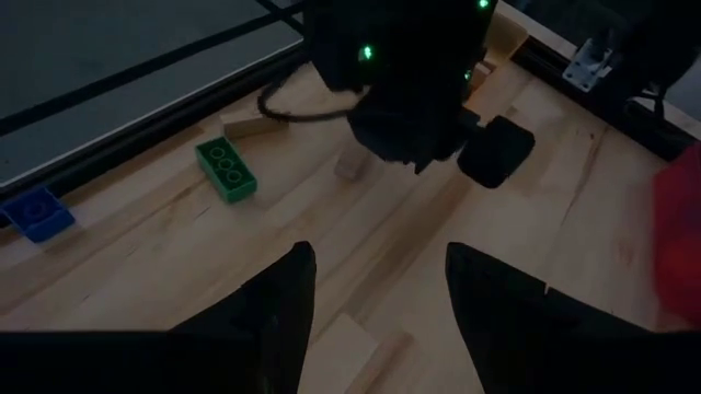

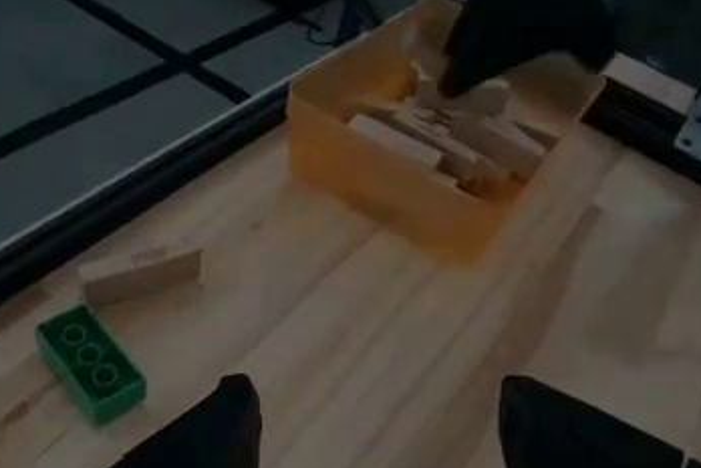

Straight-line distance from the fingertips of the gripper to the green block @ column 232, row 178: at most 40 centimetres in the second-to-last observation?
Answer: Yes.
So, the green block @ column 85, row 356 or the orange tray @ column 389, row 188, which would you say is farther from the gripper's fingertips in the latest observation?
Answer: The orange tray.
